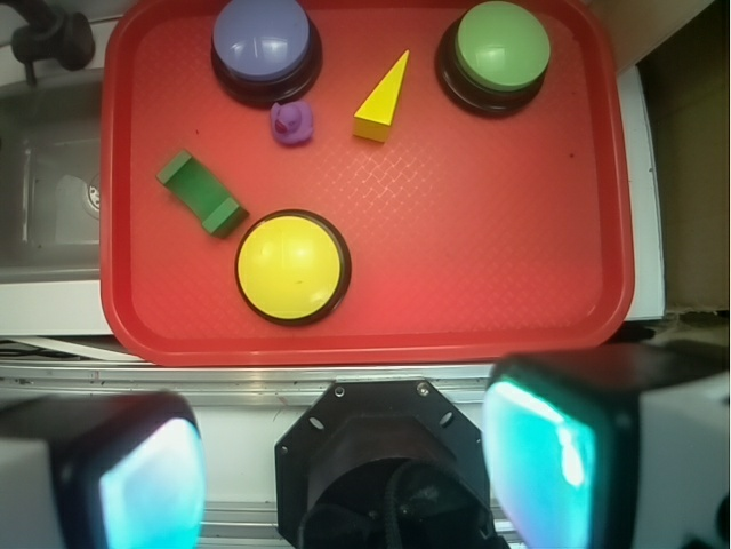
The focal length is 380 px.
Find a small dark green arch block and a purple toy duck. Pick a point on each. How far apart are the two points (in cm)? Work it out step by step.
Small dark green arch block: pixel (200, 191), depth: about 27.6 cm
Purple toy duck: pixel (292, 121), depth: about 26.6 cm
Difference across the image: about 8.4 cm
Depth difference = 27.6 - 26.6 = 1.0 cm
Distance = sqrt(difference across the image^2 + depth difference^2) = sqrt(8.4^2 + 1.0^2) = 8.5 cm
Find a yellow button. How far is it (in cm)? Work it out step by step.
Position in the image: (292, 264)
Edge pixels: (235, 267), (350, 267)
Size in the image = 350 - 235 = 115 px
Physical size: about 7.9 cm
Distance = focal length * physical size / size in the image = 380 * 7.9 / 115 = 26.1 cm
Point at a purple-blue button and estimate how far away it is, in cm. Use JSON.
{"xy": [264, 44], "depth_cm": 25.7}
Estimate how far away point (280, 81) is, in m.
0.27
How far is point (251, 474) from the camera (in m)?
0.28
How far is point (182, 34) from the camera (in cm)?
29.2
